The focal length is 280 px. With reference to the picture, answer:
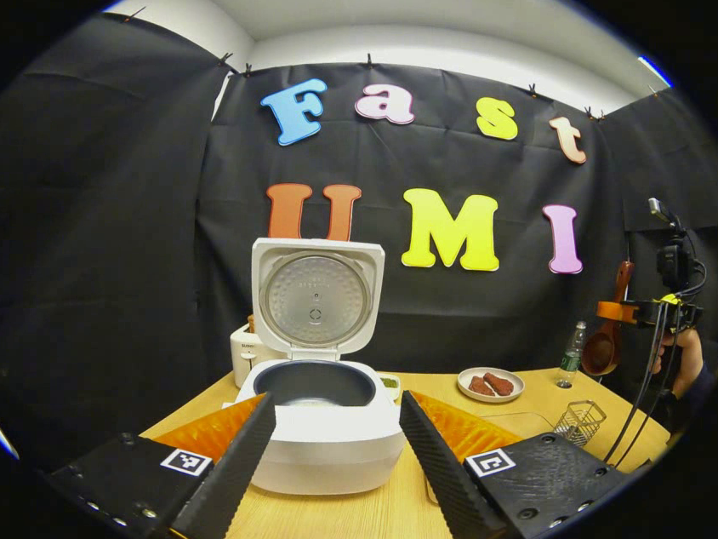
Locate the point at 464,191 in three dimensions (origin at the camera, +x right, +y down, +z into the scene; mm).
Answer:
(378, -318, 879)

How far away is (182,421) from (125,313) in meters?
0.425

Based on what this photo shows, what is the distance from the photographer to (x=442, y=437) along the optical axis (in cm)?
8.7

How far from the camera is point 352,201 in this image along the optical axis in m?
0.880

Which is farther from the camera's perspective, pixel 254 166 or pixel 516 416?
pixel 254 166

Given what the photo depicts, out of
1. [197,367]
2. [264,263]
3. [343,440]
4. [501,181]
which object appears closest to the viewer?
[343,440]

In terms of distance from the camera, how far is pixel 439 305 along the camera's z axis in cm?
86.2

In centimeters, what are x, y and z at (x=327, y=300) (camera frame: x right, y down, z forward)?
(-5.4, 6.1, 46.8)

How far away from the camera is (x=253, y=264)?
17.06 inches

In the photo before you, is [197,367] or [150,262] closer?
[150,262]

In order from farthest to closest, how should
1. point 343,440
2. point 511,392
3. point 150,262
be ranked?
point 150,262 → point 511,392 → point 343,440

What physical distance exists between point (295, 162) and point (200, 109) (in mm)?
474

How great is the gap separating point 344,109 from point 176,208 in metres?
0.726

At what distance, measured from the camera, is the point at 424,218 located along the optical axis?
884 millimetres

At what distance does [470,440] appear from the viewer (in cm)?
8.1

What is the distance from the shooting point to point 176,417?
0.378 meters

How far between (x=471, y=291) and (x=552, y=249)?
383 millimetres

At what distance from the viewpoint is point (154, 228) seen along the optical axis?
0.649 meters

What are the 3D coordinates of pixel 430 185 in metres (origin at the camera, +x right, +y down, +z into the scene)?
(0.249, -0.334, 0.884)

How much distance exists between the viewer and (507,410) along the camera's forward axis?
497 millimetres

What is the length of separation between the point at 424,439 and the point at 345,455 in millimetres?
175

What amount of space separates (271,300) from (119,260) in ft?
1.767

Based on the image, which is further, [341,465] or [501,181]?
[501,181]
